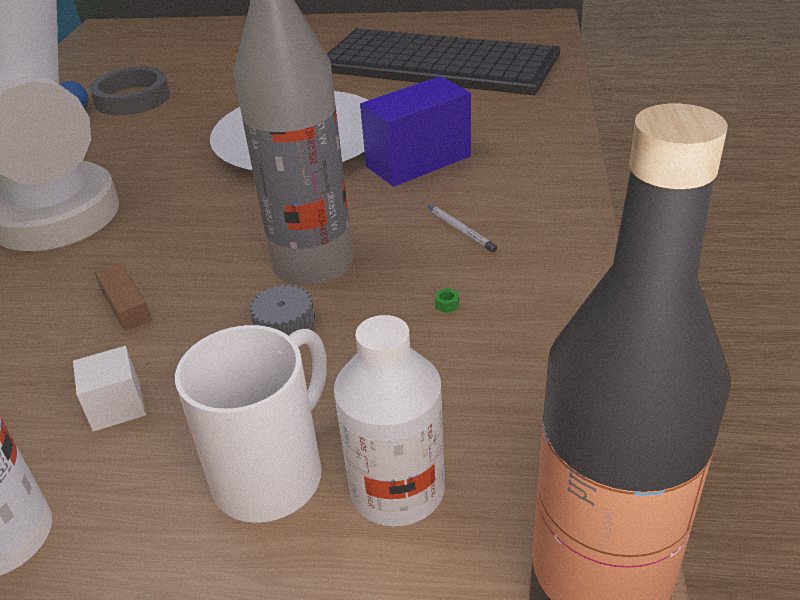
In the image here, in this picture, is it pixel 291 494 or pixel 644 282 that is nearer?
pixel 644 282

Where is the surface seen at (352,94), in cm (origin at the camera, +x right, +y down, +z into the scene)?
(-5.8, -25.1, 97.5)

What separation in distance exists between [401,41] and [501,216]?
436 millimetres

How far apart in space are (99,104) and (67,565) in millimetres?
679

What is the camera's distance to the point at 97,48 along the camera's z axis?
3.925ft

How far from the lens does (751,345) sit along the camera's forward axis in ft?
5.10

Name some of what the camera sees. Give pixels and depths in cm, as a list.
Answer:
- nut (446,300): 68.2 cm
- bottle (636,384): 31.0 cm

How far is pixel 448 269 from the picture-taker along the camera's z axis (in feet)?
2.35

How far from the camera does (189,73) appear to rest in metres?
1.10

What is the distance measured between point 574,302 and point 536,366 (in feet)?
0.28

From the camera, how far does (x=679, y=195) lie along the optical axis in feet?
0.90

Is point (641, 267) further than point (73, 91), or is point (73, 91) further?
point (73, 91)

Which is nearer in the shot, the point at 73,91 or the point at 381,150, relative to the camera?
the point at 381,150

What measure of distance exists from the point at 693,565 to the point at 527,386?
2.507ft

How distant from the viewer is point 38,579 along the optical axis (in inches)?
19.41

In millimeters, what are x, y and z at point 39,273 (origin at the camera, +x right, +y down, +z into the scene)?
(-338, -25, 749)

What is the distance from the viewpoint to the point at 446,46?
42.47 inches

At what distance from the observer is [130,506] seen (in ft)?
1.75
